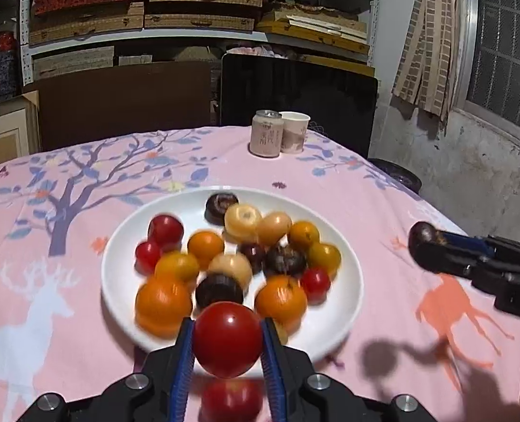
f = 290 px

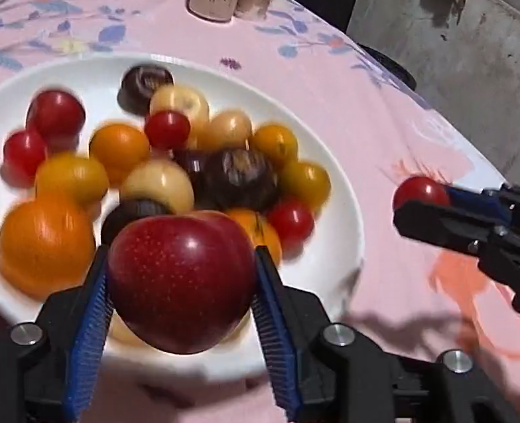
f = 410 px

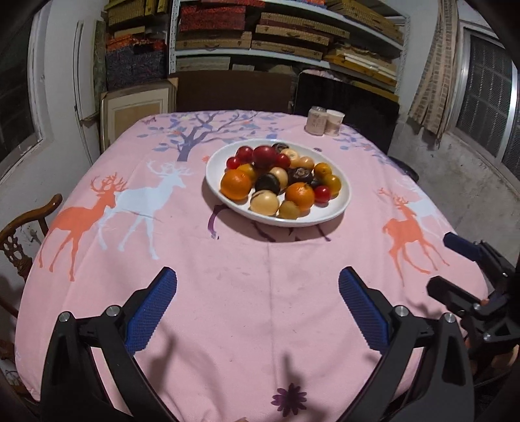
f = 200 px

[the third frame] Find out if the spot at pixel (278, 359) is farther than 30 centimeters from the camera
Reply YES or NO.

NO

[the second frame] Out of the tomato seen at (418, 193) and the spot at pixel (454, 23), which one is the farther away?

The spot at pixel (454, 23) is deeper.

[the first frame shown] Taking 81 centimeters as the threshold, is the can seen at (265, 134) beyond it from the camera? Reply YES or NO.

NO

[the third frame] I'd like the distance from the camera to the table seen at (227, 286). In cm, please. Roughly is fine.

About 21 centimeters.

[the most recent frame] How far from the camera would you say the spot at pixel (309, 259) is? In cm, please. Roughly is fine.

That's 25 centimeters.

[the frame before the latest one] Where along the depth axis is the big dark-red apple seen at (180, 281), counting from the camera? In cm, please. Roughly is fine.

I'd estimate 9 centimeters.

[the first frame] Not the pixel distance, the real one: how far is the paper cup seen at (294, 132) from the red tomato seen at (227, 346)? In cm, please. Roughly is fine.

~57 centimeters

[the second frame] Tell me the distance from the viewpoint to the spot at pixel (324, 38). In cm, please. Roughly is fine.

Close to 59 centimeters.

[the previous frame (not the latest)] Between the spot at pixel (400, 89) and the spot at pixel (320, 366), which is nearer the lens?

That's the spot at pixel (320, 366).

